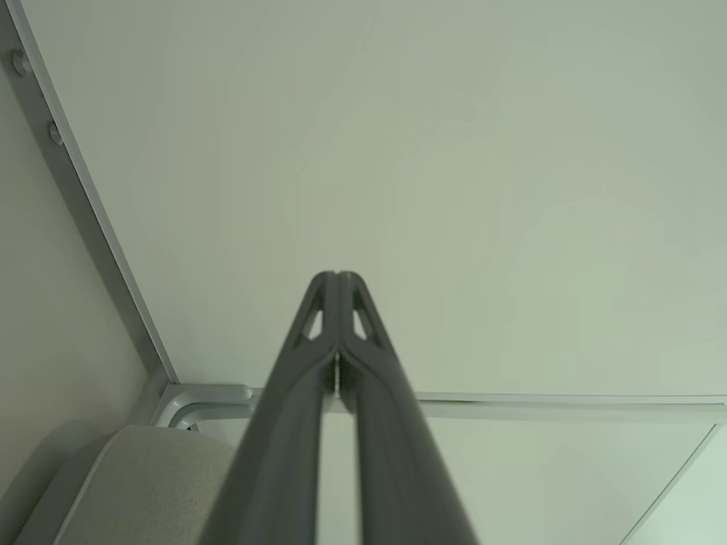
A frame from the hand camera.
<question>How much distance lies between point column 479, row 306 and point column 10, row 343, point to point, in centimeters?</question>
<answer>71.9 centimeters</answer>
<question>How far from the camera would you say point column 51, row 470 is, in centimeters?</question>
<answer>62.4 centimeters</answer>
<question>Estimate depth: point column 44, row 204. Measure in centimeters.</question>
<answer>61.0 centimeters</answer>
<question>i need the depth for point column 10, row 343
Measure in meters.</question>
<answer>0.548 meters</answer>
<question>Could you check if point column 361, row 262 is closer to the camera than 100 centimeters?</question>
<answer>Yes</answer>
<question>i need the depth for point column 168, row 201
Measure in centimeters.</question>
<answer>62.7 centimeters</answer>
